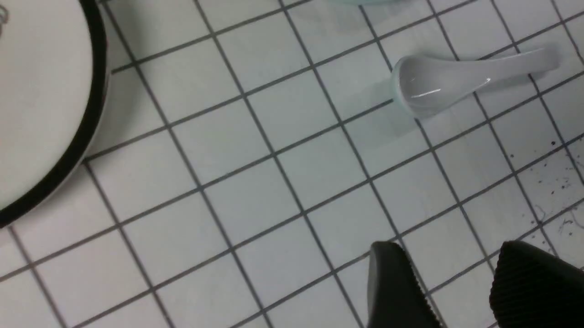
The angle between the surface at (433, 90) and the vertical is 89 deg.
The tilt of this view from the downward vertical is 13 deg.
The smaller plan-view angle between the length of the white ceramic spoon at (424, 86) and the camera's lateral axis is 8 deg.
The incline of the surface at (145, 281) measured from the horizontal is 0 deg.
